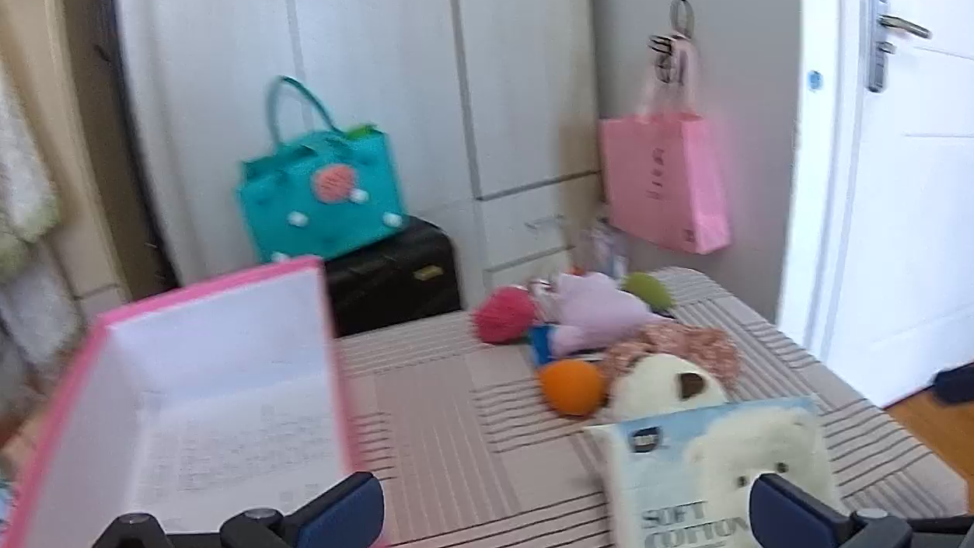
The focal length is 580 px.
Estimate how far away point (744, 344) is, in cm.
49.4
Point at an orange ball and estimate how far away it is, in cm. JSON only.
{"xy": [574, 388], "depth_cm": 41.3}
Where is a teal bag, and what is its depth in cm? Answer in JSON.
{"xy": [323, 195], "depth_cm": 94.2}
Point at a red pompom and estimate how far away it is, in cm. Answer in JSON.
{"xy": [504, 318], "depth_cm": 50.2}
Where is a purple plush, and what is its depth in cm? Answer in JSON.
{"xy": [599, 315], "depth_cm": 46.4}
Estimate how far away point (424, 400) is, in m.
0.448
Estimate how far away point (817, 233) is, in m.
0.972
